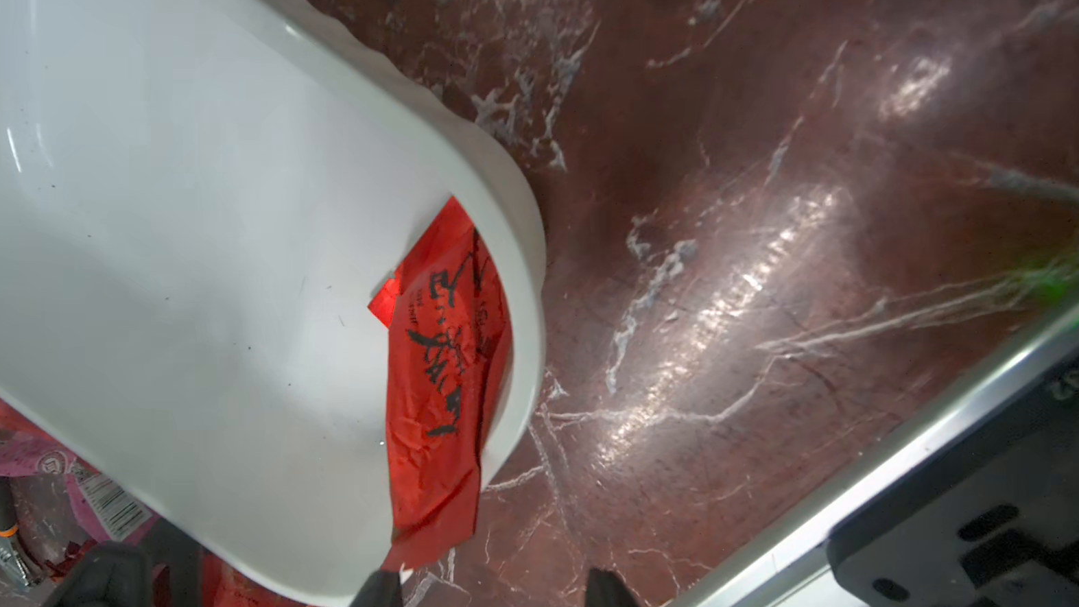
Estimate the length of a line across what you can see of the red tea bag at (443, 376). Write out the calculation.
True size ≈ 9.5 cm
Opposite edges: (435, 219), (452, 546)
Apparent size = √((452 - 435)² + (546 - 219)²) = 327 px
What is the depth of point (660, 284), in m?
0.146
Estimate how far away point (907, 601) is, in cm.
15.0
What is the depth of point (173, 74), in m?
0.165
